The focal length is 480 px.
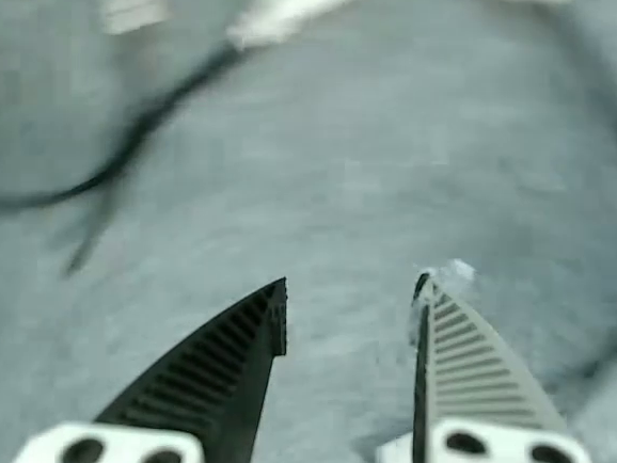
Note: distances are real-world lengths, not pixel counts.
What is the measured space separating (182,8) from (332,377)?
6.71 inches

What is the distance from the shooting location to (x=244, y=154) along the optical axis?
198 millimetres

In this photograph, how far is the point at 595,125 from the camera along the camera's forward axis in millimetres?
187

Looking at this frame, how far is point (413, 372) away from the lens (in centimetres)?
22.5

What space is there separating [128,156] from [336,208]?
3.51 inches

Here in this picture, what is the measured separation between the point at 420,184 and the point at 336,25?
0.230 feet

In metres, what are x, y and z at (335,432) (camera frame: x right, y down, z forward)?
(0.013, 0.098, 0.238)

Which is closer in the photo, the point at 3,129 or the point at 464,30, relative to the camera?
the point at 464,30

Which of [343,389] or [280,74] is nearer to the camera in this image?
[280,74]

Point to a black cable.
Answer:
[130,149]

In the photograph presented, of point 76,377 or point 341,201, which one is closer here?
point 341,201

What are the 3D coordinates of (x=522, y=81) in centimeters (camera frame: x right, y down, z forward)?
(8.2, -5.7, 18.4)

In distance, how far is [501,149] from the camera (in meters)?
0.19

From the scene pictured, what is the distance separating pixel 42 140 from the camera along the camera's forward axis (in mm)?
200

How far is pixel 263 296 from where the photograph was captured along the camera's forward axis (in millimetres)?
122

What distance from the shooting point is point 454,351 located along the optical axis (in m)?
0.10

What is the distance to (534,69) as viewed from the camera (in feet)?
0.60

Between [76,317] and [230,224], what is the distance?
8.7 cm
